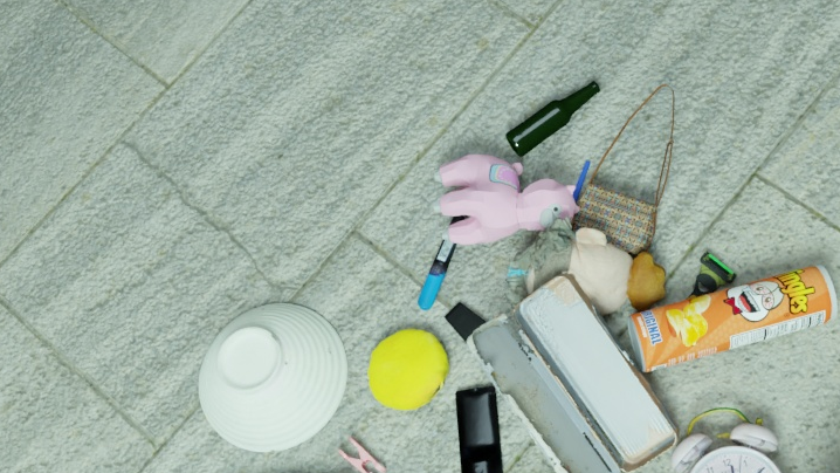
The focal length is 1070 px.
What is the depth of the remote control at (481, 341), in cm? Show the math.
Edge pixels: (457, 302), (508, 373)
True size across the line of sight ≈ 9.7 cm
Apparent size = √((508 - 457)² + (373 - 302)²) = 87 px
Depth = focal length · true size / apparent size = 1070 · 9.7 / 87 = 119.3 cm
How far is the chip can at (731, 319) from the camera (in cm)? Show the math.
Edge pixels: (632, 344), (834, 290)
True size across the line of sight ≈ 22.1 cm
Apparent size = √((834 - 632)² + (344 - 290)²) = 209 px
Depth = focal length · true size / apparent size = 1070 · 22.1 / 209 = 113.1 cm
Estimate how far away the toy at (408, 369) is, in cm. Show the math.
Edge pixels: (408, 328), (408, 410)
True size across the line of sight ≈ 9.1 cm
Apparent size = 410 - 328 = 82 px
Depth = focal length · true size / apparent size = 1070 · 9.1 / 82 = 118.7 cm
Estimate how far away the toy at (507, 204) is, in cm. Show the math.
Edge pixels: (448, 237), (577, 203)
True size across the line of sight ≈ 14.9 cm
Apparent size = √((577 - 448)² + (237 - 203)²) = 133 px
Depth = focal length · true size / apparent size = 1070 · 14.9 / 133 = 119.9 cm
